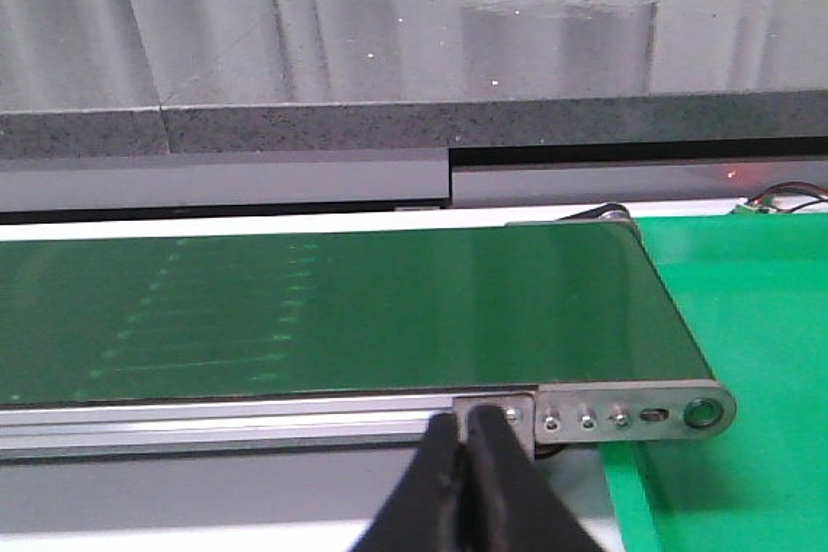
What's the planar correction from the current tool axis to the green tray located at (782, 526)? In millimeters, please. Right 133 mm, down 140 mm.
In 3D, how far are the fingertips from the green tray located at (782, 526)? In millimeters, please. 246 mm.
